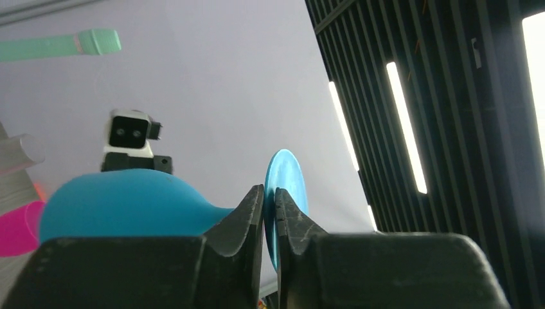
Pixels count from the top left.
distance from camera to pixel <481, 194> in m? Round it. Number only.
1.9
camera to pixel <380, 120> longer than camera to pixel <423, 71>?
Yep
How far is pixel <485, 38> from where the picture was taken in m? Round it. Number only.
1.5
